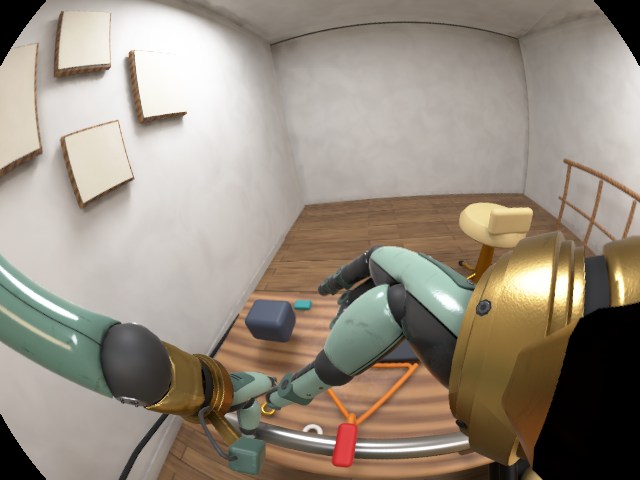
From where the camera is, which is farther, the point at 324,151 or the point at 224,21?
the point at 324,151

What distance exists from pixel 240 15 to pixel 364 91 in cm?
207.9

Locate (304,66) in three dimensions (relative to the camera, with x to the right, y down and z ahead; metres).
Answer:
(-0.242, -2.710, 2.673)

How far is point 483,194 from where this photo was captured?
306.9cm

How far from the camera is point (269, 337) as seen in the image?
54.5cm

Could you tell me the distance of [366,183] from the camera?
3.529 metres

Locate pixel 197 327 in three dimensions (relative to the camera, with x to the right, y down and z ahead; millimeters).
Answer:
(-875, 625, 1313)

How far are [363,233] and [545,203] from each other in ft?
10.683

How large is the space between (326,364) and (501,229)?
1.477 meters

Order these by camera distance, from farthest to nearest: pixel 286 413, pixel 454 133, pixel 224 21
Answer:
1. pixel 454 133
2. pixel 224 21
3. pixel 286 413

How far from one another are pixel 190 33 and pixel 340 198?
128.59 inches

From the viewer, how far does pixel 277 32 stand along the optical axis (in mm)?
2088

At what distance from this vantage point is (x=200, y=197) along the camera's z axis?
1456mm

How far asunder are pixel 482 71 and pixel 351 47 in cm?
215.0

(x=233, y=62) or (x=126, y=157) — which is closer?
(x=126, y=157)

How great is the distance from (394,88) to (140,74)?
10.452 ft

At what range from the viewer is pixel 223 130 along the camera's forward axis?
66.46 inches

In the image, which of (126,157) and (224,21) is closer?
(126,157)

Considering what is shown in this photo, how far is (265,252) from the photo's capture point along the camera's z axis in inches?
95.19

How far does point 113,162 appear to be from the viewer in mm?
697

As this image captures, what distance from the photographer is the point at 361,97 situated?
281.0cm

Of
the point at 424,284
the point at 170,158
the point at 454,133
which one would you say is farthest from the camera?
the point at 454,133

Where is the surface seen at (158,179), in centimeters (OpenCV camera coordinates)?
(-100.1, -37.5, 106.7)
